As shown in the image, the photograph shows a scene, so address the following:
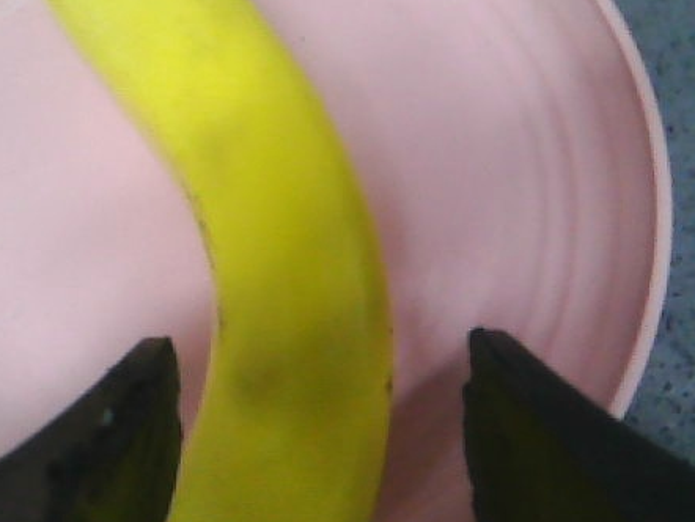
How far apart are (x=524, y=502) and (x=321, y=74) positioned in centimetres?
13.4

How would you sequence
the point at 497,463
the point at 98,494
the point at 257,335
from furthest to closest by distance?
the point at 257,335
the point at 497,463
the point at 98,494

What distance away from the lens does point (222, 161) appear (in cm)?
15.0

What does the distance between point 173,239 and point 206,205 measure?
4.4 cm

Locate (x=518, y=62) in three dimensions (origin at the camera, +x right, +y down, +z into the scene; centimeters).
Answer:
(4.2, -4.9, 19.0)

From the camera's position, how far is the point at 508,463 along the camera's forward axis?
3.88 inches

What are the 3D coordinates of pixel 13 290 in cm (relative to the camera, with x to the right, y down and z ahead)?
(-8.1, 0.7, 18.7)

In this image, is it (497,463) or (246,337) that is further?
(246,337)

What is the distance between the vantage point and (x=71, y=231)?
19.1 cm

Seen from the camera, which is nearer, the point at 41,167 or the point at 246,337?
the point at 246,337

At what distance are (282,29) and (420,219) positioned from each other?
0.211 feet

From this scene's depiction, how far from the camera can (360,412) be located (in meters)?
0.14

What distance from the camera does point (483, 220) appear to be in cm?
18.9

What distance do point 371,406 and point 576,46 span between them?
0.10 m

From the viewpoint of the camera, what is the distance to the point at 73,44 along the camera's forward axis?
0.661 ft

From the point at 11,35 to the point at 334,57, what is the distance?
86 mm

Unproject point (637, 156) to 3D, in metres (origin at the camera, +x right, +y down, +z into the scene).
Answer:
(0.064, -0.023, 0.173)

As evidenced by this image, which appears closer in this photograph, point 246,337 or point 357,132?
point 246,337

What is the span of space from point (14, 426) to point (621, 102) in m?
0.15

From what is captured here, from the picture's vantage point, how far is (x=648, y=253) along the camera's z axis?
16.9cm

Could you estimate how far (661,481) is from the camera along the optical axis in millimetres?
76

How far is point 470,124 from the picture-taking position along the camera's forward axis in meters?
0.19

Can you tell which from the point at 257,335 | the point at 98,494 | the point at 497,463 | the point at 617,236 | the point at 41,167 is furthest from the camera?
the point at 41,167
